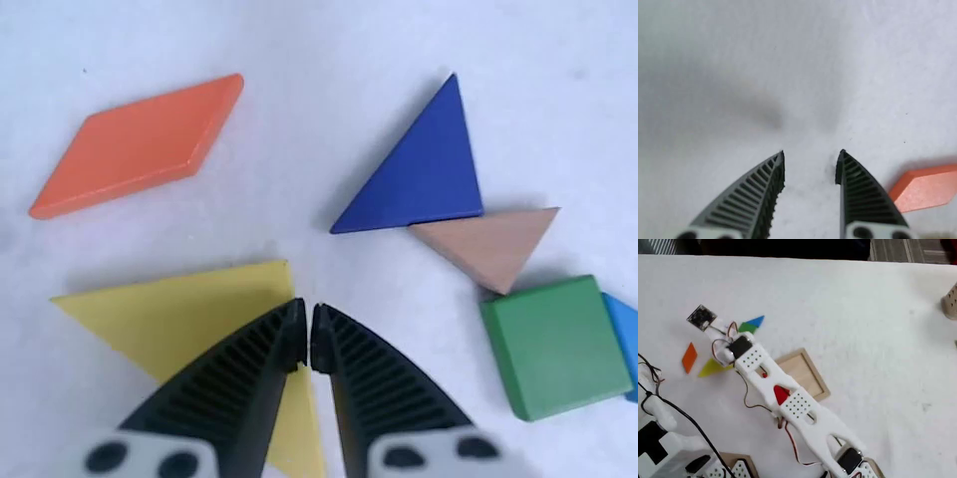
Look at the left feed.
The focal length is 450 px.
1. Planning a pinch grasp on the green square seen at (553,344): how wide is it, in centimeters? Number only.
3.8
